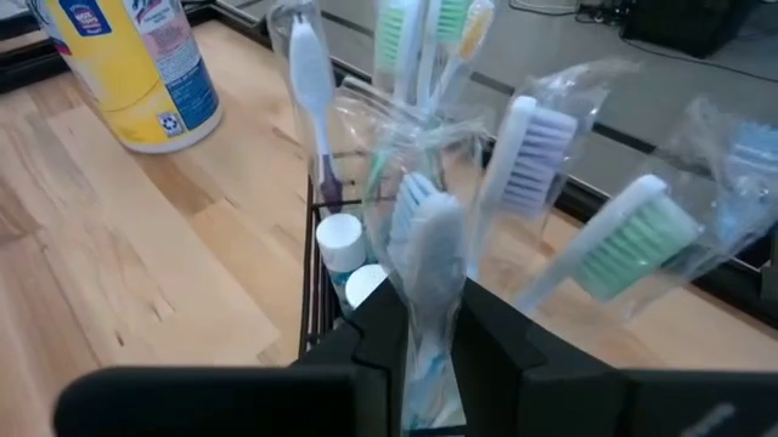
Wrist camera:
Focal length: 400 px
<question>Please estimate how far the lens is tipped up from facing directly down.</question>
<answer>41°</answer>
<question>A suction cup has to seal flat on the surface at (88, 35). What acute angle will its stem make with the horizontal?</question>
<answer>1°</answer>
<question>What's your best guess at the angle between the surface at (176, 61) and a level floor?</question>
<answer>90°</answer>
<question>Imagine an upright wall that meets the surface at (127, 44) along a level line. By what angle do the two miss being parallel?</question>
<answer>2°</answer>
